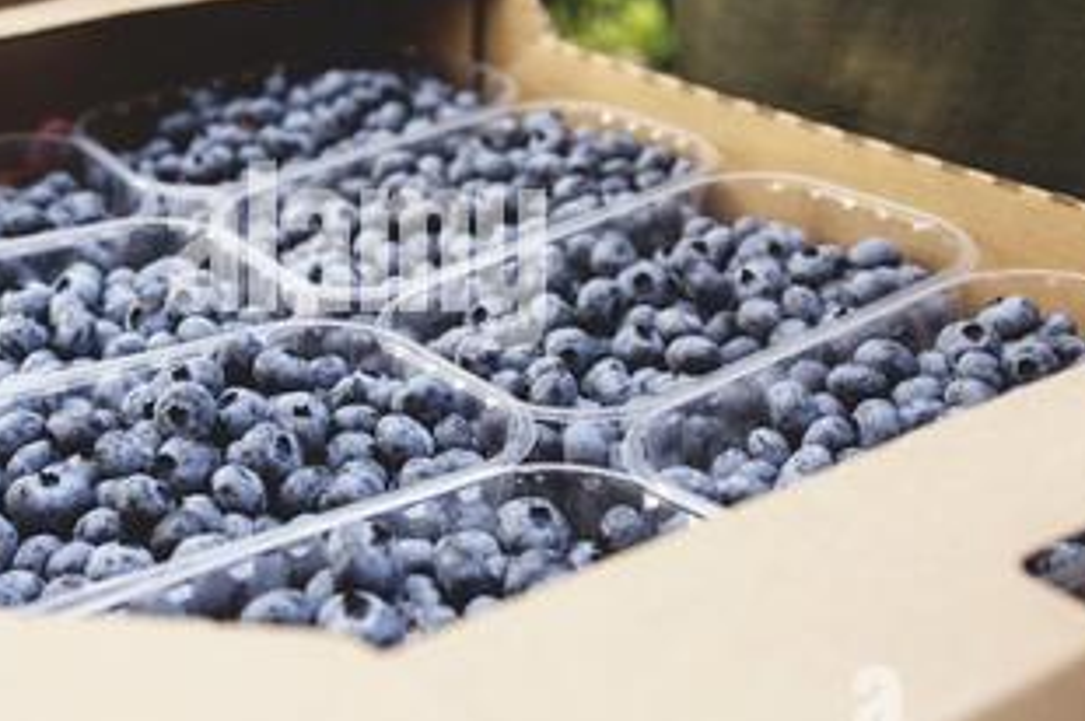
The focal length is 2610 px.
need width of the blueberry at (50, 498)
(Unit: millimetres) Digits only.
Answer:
20
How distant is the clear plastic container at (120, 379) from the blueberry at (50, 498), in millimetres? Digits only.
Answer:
56
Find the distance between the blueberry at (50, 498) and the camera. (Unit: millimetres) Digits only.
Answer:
566
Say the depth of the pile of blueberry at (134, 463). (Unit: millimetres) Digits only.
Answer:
580
